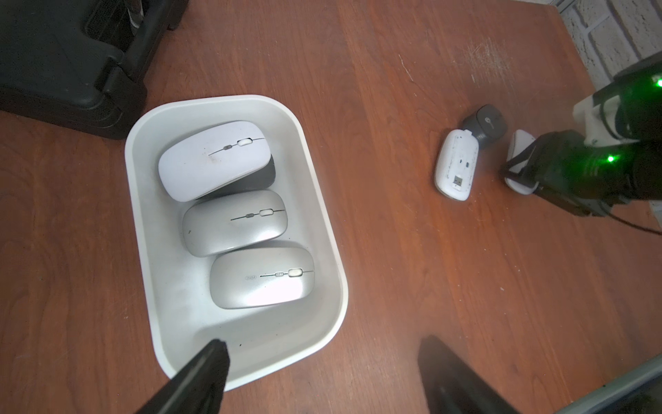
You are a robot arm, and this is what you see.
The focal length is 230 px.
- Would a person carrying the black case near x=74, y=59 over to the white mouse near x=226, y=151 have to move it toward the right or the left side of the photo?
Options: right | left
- right
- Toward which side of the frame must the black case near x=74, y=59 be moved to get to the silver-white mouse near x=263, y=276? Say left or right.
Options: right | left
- right
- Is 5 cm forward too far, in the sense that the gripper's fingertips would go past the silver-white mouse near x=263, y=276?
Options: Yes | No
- No
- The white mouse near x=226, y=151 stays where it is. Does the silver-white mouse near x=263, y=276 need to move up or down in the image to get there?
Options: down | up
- up
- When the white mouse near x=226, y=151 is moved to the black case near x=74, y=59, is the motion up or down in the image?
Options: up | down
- up
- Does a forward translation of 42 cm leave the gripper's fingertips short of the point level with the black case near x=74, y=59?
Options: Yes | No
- No
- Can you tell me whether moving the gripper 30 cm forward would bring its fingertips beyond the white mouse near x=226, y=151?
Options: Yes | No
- Yes
